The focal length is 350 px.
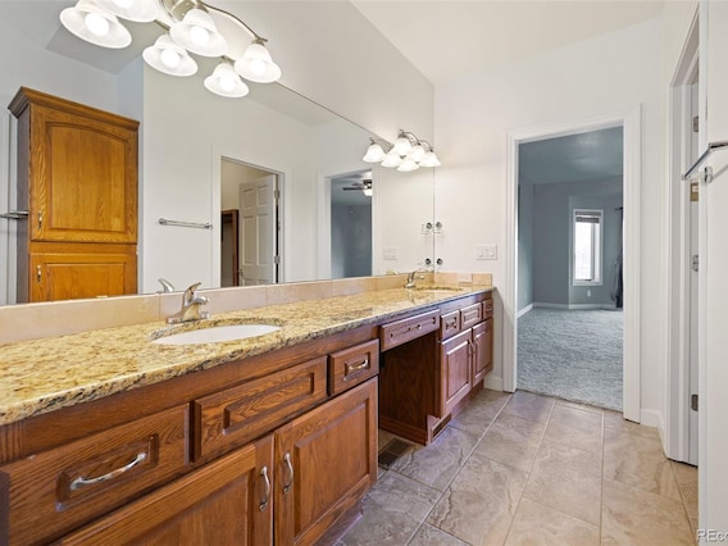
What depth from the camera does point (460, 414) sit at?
2.28 m

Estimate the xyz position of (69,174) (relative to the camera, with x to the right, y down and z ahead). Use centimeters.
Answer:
(-87, -29, 104)

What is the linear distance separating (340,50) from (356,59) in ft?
0.55

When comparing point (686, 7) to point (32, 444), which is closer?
point (32, 444)

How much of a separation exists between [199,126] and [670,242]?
7.66 ft

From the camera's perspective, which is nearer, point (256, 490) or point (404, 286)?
point (256, 490)

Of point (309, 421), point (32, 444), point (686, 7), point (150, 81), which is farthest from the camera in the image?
point (686, 7)

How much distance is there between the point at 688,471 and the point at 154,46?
290 cm

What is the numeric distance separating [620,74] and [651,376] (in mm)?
1937

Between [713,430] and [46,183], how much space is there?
1964 millimetres

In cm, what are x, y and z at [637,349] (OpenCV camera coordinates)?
(172, 48, 215)

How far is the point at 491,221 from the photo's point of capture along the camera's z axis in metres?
2.66

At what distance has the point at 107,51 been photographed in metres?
1.11

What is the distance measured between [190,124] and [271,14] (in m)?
0.71

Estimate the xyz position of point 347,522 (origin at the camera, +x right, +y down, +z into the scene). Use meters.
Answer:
(-0.06, 0.95, 1.33)

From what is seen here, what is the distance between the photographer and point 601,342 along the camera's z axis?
4048 millimetres

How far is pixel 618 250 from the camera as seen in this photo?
6694 millimetres

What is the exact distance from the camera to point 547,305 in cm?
692

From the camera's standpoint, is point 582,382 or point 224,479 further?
point 582,382

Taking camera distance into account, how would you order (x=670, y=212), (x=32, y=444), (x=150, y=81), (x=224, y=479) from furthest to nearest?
1. (x=670, y=212)
2. (x=150, y=81)
3. (x=224, y=479)
4. (x=32, y=444)

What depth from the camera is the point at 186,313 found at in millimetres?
1244

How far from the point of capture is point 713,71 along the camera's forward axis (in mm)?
946

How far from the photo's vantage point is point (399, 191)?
267cm
